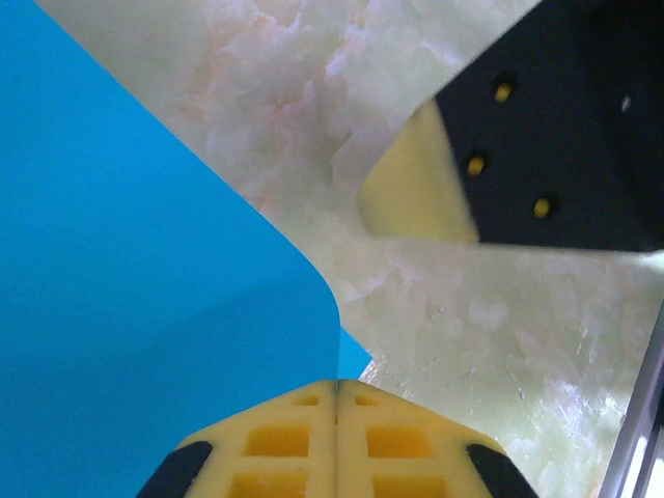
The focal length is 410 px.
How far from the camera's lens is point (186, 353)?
0.435 feet

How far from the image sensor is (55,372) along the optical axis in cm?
11.6

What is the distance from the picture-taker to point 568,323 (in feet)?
0.73

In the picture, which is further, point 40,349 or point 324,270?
point 324,270

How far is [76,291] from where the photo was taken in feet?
0.40

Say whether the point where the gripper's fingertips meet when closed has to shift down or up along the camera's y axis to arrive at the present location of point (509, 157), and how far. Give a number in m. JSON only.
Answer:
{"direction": "up", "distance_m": 0.050}

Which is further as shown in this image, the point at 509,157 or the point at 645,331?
the point at 645,331

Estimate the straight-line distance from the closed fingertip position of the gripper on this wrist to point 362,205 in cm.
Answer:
5.1

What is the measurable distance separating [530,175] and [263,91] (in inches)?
4.51

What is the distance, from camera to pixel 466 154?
92mm

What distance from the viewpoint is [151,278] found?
132 millimetres

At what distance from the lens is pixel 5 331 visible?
11.3cm

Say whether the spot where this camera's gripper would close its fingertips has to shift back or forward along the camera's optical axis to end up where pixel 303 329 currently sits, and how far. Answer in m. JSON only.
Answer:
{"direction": "forward", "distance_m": 0.057}

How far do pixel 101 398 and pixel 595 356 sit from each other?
24.2 centimetres

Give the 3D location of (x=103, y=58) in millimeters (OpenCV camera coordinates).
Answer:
(-78, -65, 138)

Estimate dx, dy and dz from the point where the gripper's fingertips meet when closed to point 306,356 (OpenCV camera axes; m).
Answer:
(-0.011, 0.010, 0.055)

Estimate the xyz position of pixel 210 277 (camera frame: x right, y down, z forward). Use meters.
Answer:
(-0.042, 0.010, 0.141)

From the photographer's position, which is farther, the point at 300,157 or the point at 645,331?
the point at 645,331

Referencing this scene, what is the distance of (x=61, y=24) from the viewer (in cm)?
13.4

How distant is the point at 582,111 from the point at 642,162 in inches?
0.68

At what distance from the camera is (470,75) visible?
9.1 cm

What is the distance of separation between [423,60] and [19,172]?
18.3 centimetres

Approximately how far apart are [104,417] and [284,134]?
0.383 ft

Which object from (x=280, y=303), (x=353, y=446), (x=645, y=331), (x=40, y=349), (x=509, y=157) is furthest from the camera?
(x=645, y=331)

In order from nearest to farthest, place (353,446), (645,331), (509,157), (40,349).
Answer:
1. (353,446)
2. (509,157)
3. (40,349)
4. (645,331)

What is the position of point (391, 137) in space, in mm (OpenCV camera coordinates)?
(28, -52, 190)

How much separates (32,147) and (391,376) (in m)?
0.15
